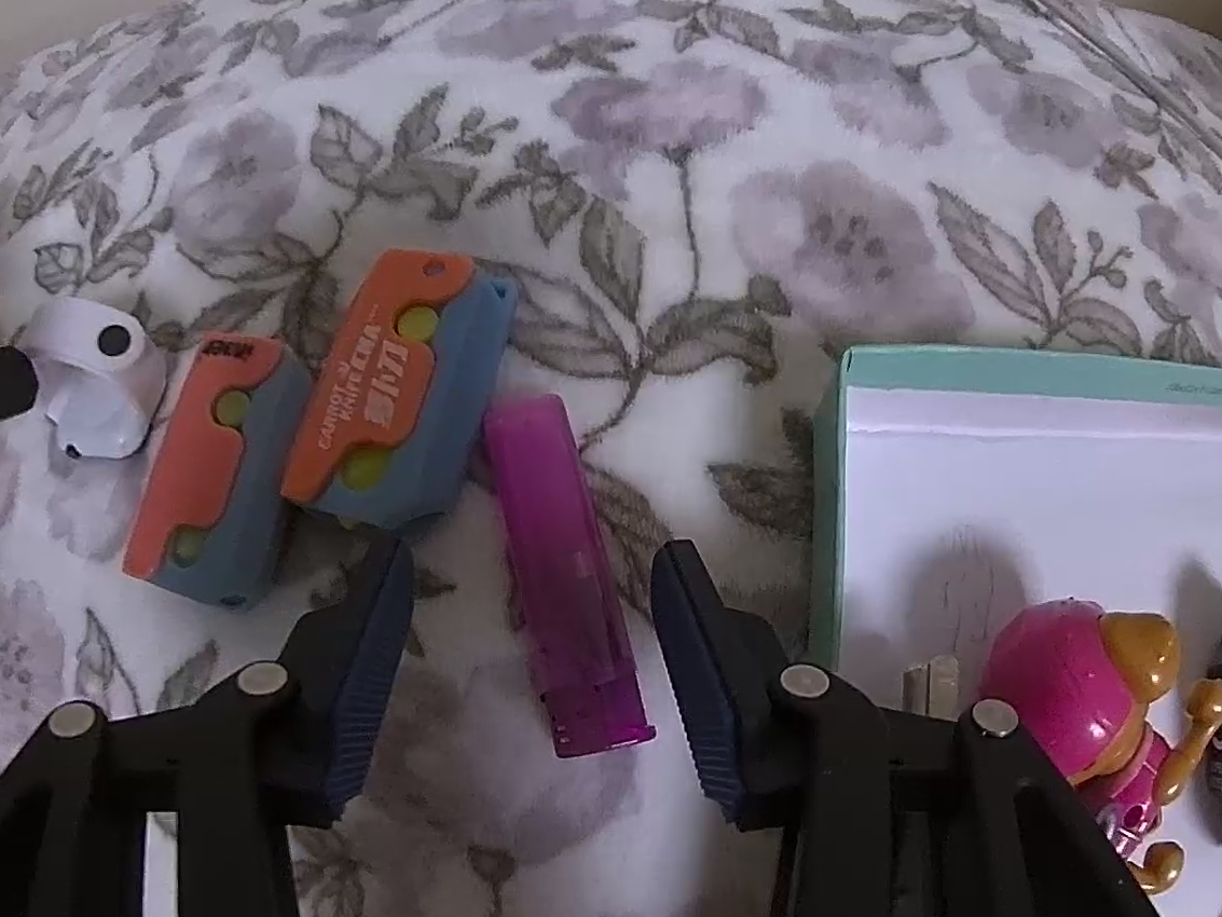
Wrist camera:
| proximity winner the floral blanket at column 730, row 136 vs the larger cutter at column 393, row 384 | larger cutter |
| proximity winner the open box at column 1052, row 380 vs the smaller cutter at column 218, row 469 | open box |
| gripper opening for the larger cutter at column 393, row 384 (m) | 0.041 |
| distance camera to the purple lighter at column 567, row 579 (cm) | 13.3 |
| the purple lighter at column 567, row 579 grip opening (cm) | 2.2 |
